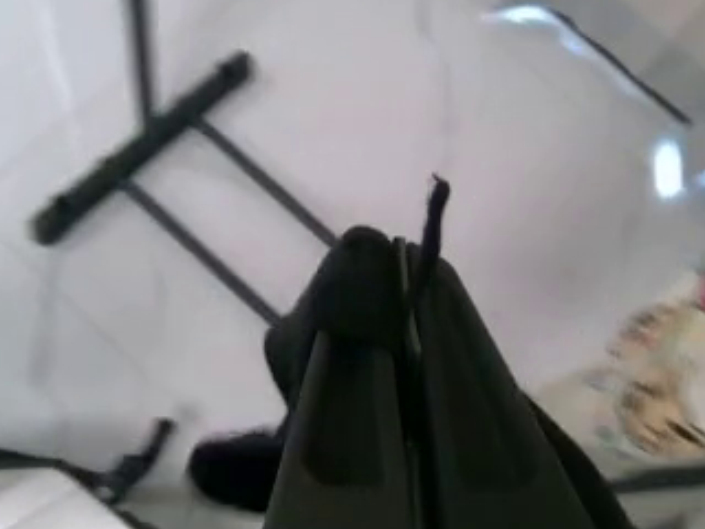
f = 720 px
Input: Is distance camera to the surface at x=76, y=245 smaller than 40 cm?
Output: no
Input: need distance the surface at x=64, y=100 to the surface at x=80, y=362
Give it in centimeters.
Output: 37 cm
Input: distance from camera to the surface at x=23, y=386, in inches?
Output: 34 in
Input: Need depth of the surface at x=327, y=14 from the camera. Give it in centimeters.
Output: 112 cm
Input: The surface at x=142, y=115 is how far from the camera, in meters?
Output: 0.90 m
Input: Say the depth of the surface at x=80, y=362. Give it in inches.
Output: 34 in
